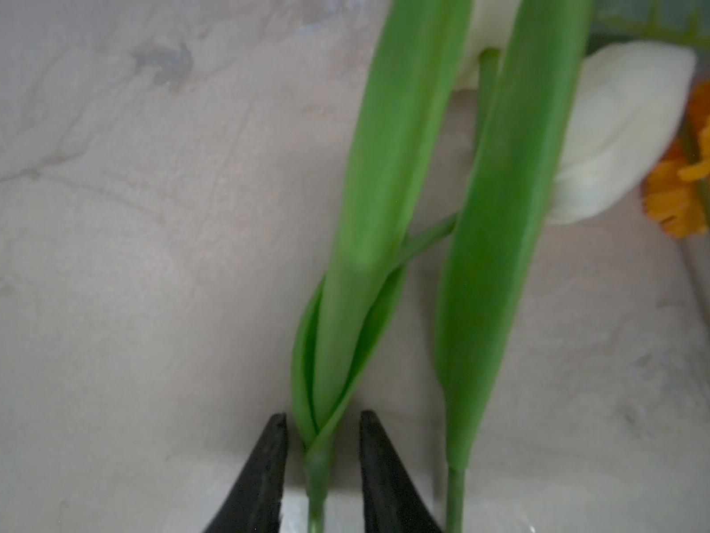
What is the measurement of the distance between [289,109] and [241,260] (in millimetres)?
52

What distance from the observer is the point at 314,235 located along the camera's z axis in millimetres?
101

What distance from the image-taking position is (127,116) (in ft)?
0.32

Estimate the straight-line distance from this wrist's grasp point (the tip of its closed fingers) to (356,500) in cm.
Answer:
2.5

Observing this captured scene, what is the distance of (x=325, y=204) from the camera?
0.10m

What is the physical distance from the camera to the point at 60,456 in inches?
3.64

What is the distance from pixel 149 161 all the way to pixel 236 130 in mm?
33

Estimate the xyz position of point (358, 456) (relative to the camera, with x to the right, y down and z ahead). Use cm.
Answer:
(0.1, 5.8, 10.0)

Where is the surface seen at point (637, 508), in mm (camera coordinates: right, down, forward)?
(88, 71, 105)

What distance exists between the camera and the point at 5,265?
9.3cm

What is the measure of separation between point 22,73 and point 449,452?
0.627ft

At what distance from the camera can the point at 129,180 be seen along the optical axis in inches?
3.85

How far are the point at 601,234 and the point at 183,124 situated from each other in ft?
0.48

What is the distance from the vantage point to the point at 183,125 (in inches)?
3.93

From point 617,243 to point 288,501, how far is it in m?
0.13

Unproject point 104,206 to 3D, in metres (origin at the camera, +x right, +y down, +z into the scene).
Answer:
(-0.089, -0.020, 0.097)

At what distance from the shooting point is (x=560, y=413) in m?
0.10

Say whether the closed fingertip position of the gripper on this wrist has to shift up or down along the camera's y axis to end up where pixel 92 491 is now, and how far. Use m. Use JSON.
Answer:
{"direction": "down", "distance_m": 0.022}

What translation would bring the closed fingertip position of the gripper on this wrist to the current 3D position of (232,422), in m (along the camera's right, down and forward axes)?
(-0.030, -0.001, 0.003)

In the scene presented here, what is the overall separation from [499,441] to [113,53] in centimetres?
18.4

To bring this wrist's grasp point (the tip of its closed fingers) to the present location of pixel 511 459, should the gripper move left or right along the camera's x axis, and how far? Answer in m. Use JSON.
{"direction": "right", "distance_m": 0.061}

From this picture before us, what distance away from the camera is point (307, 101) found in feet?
0.34
